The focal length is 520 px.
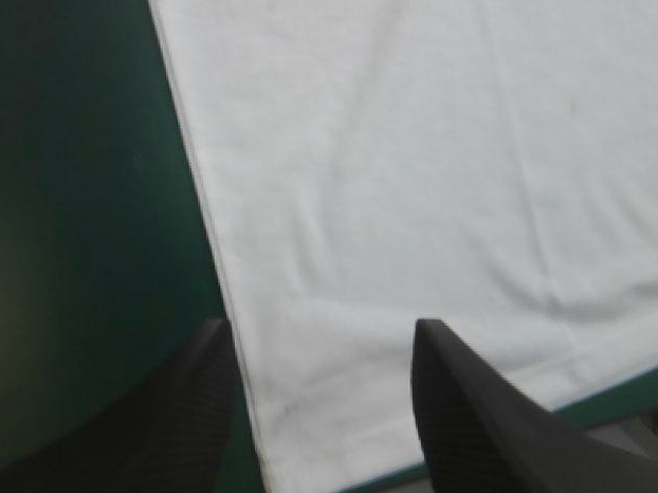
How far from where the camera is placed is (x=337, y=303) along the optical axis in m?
0.242

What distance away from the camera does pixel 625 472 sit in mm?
65

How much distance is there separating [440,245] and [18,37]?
20.5 centimetres

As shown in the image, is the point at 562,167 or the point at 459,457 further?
the point at 562,167

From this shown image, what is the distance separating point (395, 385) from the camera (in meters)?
0.250

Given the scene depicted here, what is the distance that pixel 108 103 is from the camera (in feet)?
0.723

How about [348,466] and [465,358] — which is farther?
[348,466]

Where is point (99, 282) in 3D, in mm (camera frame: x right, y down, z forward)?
(-97, 15, 223)

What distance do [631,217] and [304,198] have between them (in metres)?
0.173

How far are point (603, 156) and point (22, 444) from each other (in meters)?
0.301

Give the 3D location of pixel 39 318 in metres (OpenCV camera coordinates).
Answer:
(-0.119, 0.030, 0.218)

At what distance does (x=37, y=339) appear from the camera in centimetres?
21.9

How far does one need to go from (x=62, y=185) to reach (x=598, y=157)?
0.836 feet

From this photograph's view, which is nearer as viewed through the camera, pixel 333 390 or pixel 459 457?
pixel 459 457

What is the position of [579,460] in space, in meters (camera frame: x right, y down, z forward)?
(0.031, 0.027, 0.068)

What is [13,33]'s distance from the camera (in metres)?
0.211

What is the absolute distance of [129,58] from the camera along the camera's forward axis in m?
0.221

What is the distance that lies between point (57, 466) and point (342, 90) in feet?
0.666

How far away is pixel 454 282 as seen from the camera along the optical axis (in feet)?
0.841

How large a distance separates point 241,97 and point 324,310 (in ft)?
0.337

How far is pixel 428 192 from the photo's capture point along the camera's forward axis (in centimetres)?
25.1
